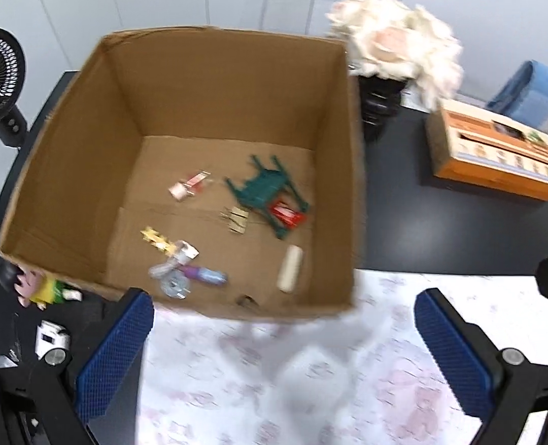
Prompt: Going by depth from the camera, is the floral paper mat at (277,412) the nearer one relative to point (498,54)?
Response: Yes

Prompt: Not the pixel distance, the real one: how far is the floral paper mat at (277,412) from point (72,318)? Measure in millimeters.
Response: Roughly 305 millimeters

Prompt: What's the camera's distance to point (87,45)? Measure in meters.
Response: Roughly 1.147 meters

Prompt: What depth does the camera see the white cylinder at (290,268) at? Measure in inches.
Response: Roughly 15.3 inches

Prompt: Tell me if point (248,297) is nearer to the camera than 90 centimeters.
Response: Yes

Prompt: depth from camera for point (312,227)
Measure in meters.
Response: Roughly 0.418 meters

